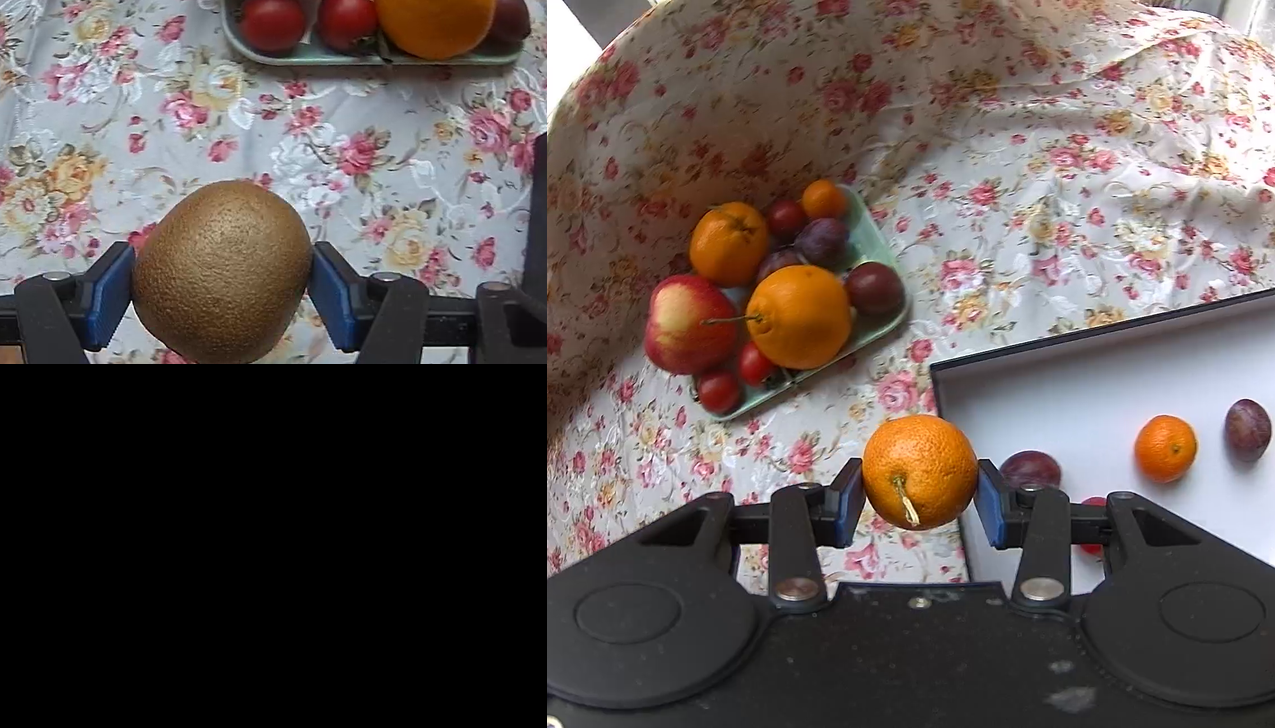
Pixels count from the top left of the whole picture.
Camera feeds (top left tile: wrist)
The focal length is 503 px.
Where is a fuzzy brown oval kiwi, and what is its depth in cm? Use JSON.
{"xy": [222, 273], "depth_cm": 12.3}
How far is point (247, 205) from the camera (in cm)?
13.3
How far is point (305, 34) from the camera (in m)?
0.27
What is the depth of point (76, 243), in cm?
23.6
